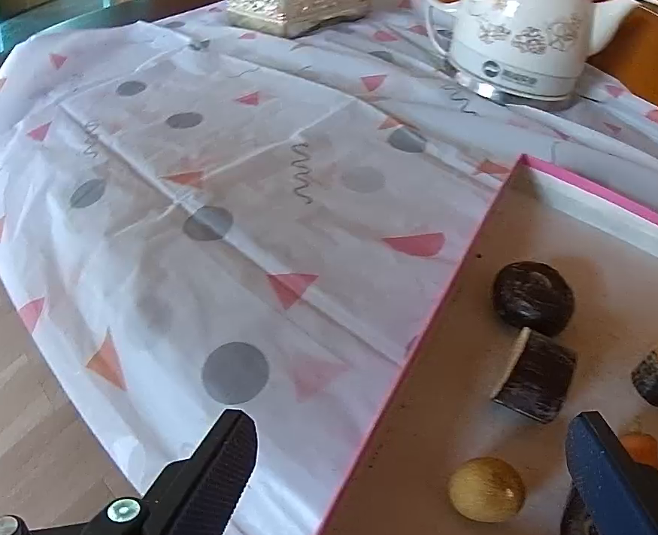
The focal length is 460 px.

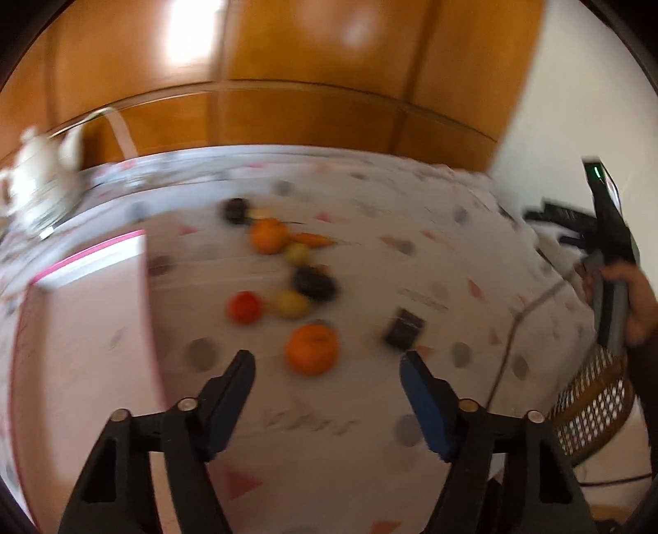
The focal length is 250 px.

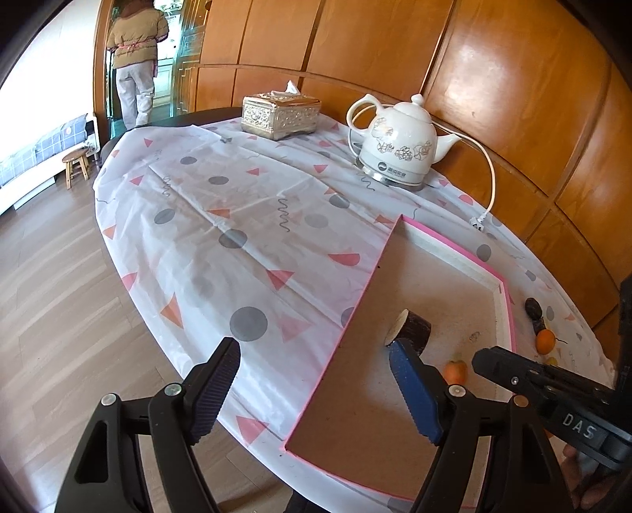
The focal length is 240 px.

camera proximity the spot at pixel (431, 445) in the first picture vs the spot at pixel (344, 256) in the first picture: The spot at pixel (431, 445) in the first picture
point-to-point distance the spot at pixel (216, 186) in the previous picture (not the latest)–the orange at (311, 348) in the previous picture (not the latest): 29 centimeters
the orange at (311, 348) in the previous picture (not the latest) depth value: 18 centimeters
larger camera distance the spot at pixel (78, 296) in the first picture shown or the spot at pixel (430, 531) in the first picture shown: The spot at pixel (78, 296) in the first picture shown
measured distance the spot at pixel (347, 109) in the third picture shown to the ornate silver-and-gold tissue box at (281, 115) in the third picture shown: 24 centimeters
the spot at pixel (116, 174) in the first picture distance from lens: 31 centimeters
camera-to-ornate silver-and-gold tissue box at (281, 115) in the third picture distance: 45 centimeters
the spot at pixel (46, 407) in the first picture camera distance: 72 centimeters
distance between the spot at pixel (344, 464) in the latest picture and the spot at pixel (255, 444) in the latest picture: 7 centimeters
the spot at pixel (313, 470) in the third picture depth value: 14 centimeters
